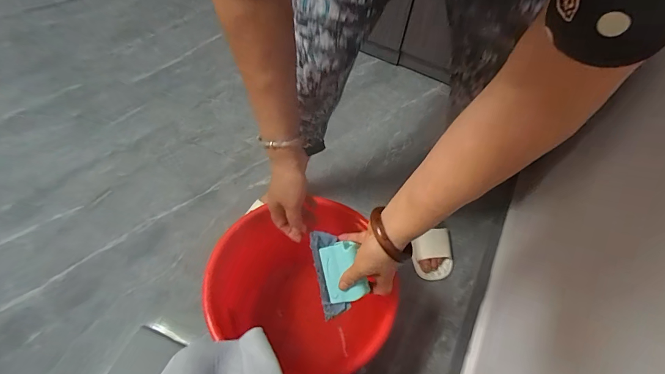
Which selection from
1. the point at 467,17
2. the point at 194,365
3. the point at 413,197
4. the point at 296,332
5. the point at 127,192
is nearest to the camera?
the point at 194,365

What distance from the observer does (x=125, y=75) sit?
1319 mm

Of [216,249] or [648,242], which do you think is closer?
[648,242]

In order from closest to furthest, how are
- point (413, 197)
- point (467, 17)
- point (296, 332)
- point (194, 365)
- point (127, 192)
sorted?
point (194, 365), point (413, 197), point (467, 17), point (296, 332), point (127, 192)

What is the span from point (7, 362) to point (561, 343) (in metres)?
1.088

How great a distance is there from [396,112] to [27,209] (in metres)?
1.197

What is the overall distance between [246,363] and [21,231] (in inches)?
37.99

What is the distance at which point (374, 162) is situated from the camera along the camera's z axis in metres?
1.147

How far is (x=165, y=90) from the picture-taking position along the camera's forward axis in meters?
1.299

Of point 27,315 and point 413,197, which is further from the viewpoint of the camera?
point 27,315

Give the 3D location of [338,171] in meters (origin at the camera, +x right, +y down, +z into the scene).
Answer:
(0.019, -0.051, 1.129)

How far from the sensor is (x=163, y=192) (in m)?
1.033

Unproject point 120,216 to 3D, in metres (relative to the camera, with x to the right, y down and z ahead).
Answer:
(-0.603, 0.084, 0.975)

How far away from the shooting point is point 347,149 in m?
1.175

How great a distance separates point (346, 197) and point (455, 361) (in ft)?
1.714

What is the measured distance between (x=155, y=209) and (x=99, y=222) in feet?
0.475

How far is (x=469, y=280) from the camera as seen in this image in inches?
36.04

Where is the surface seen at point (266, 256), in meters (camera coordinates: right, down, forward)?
(-0.132, 0.138, 0.684)

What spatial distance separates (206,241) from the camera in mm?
948

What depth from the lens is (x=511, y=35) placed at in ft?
1.676

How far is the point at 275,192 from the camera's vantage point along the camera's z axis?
0.479 metres

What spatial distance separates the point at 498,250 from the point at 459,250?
0.115 meters

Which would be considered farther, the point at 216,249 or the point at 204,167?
the point at 204,167
